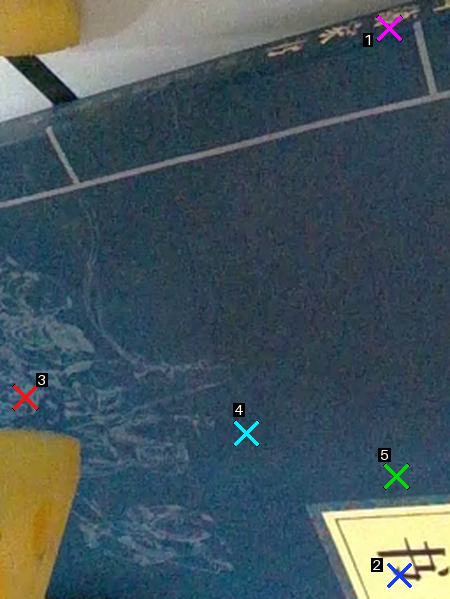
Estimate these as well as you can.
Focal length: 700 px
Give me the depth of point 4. About 13 cm
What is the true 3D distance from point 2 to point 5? About 3 cm
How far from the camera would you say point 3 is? About 13 cm
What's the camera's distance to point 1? About 7 cm
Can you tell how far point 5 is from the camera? About 12 cm
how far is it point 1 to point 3 About 9 cm
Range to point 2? About 14 cm
